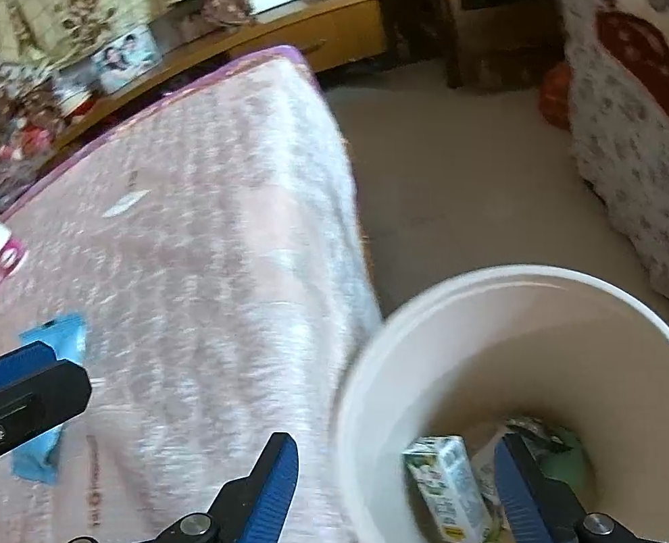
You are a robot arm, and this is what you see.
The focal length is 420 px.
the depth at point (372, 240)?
92.8 cm

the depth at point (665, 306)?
57.9 cm

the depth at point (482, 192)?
92.8 cm

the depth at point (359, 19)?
124.7 cm

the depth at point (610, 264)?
68.0 cm

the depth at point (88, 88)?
140.8 cm

